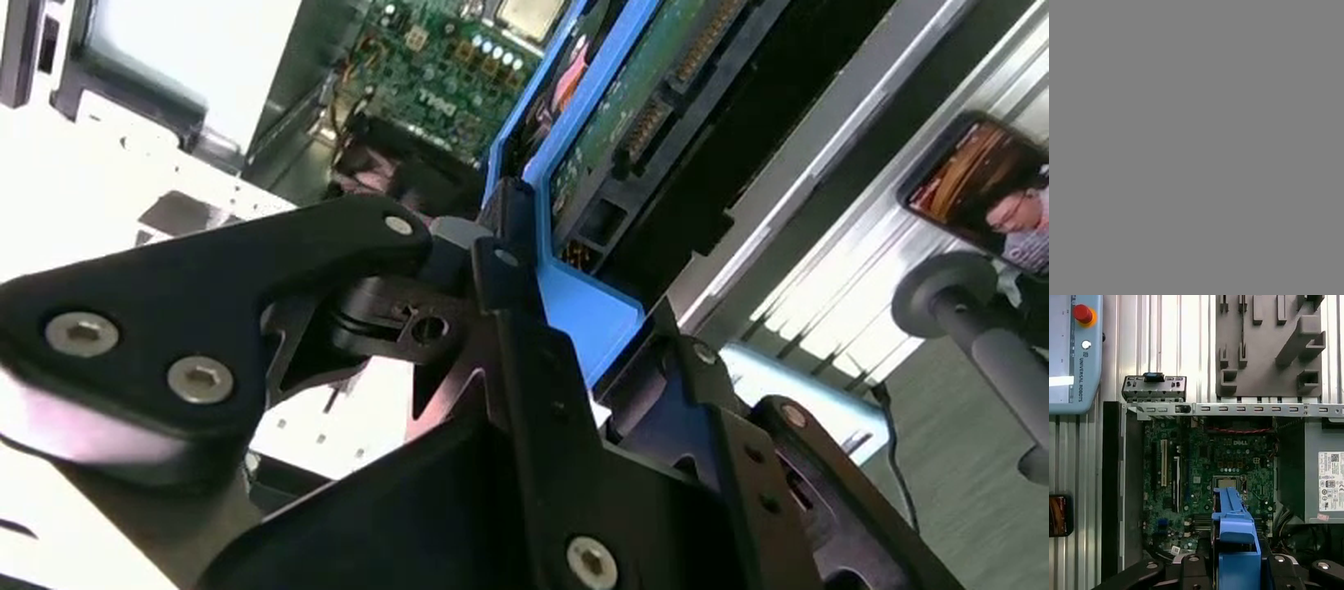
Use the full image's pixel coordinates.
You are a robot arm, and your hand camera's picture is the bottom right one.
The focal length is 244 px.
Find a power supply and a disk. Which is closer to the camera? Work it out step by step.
Power supply: pixel (1331, 479), depth: about 31.6 cm
Disk: pixel (1234, 526), depth: about 12.7 cm
Comparison: 12.7 < 31.6
Closer to the camera: disk
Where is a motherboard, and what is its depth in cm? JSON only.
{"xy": [1205, 473], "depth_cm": 45.4}
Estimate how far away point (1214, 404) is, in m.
0.303
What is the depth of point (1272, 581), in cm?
9.8
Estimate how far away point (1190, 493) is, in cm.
45.2
